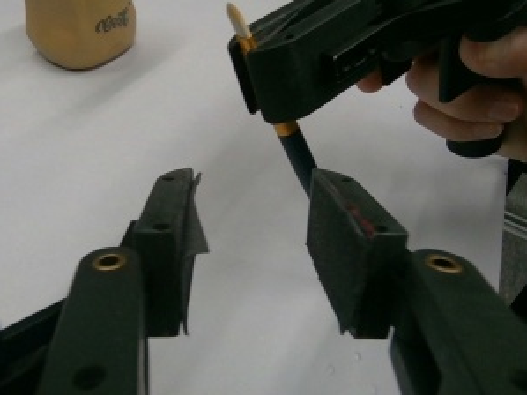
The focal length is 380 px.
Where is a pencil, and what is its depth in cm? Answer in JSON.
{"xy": [293, 143], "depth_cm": 12.3}
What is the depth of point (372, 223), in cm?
7.6
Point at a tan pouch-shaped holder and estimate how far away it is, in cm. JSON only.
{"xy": [81, 18], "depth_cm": 27.0}
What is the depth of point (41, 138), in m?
0.248
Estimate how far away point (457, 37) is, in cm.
12.5
